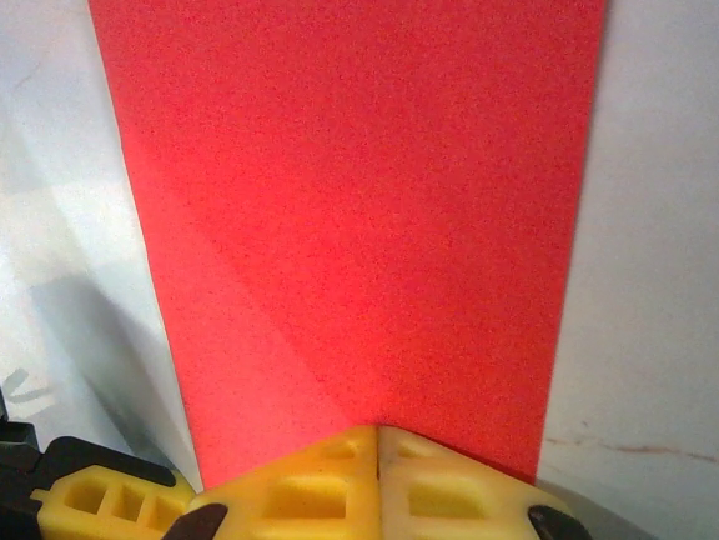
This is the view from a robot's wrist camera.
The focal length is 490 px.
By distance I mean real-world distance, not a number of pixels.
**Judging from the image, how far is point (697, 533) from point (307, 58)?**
roughly 0.085m

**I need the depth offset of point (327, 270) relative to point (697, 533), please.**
roughly 0.028m

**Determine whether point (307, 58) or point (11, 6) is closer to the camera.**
point (307, 58)

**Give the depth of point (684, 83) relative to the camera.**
roughly 0.048m

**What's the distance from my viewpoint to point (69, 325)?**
roughly 0.192m

